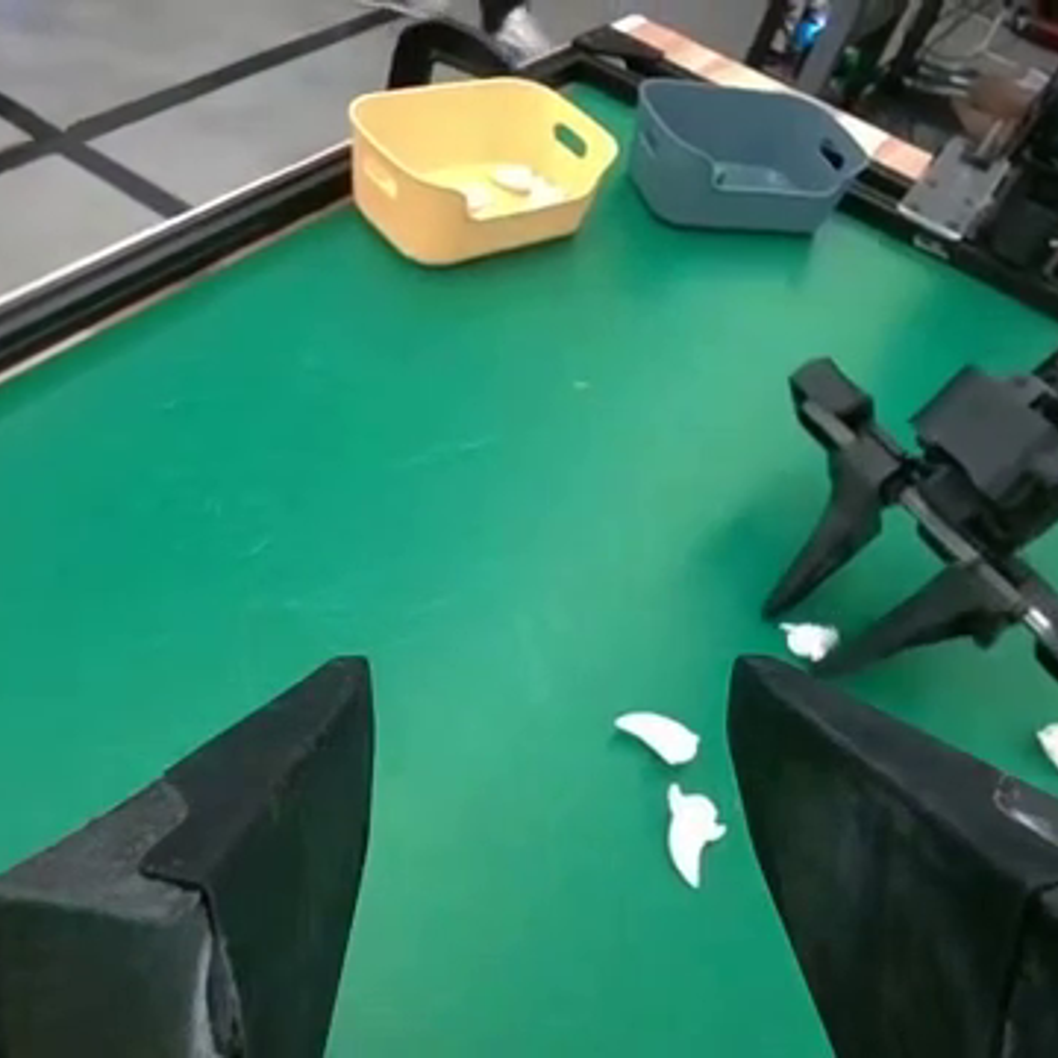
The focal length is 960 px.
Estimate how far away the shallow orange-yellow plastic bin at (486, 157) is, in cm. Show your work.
Physical span ≈ 17.2 cm
Opposite edges: (352, 185), (615, 154)
Span in pixels = √((615 - 352)² + (185 - 154)²) = 265 px
Distance = focal length · physical span / span in pixels = 960 · 17.2 / 265 = 62.3 cm
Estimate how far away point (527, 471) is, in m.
0.478
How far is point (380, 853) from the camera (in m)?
0.337
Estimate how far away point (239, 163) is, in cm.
217.1
